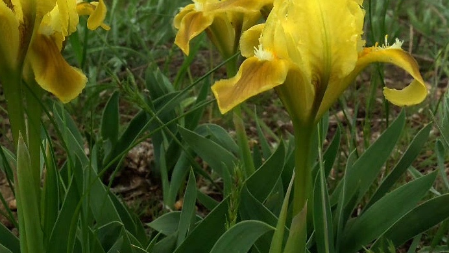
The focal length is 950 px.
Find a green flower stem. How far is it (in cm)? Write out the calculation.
Position in the image: (239, 121)
Edges: (235, 43), (248, 177)
Apparent span = sqrt((248 - 235)^2 + (177 - 43)^2) = 135 px
True span ≈ 5.6 cm
Depth = focal length * true span / apparent span = 950 * 5.6 / 135 = 39.4 cm
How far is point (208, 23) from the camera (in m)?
0.37
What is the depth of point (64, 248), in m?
0.34
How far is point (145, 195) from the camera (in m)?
0.49
